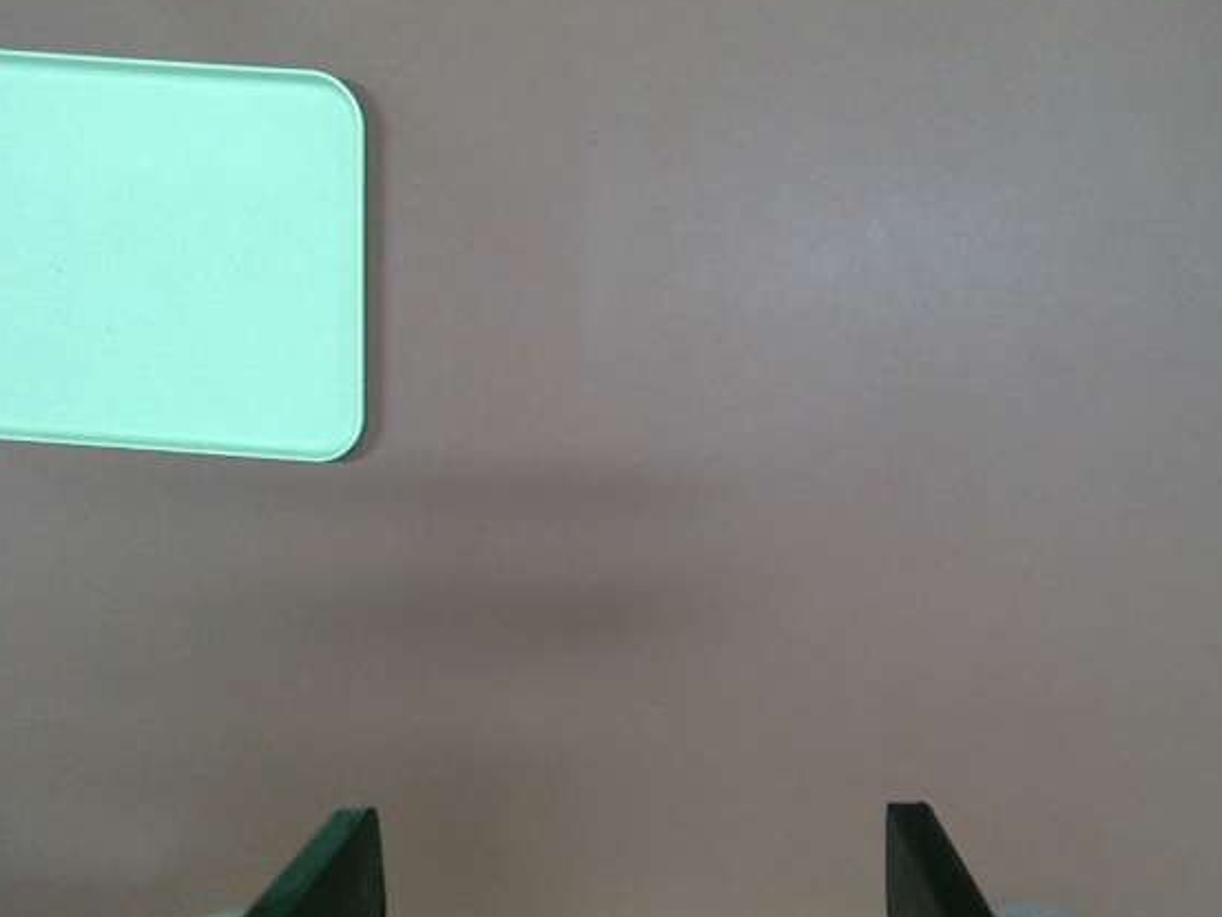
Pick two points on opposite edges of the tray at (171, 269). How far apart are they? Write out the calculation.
Real size ≈ 26.7 cm
Opposite edges: (164, 449), (175, 63)
Size in the image = sqrt((175 - 164)^2 + (449 - 63)^2) = 386 px
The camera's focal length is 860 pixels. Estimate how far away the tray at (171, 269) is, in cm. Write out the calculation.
Distance = focal length * real size / size in the image = 860 * 26.7 / 386 = 59.5 cm
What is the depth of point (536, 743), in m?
0.659
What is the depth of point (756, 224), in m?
0.584
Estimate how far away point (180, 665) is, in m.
0.661
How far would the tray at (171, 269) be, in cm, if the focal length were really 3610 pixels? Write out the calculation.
Distance = focal length * real size / size in the image = 3610 * 26.7 / 386 = 249.7 cm
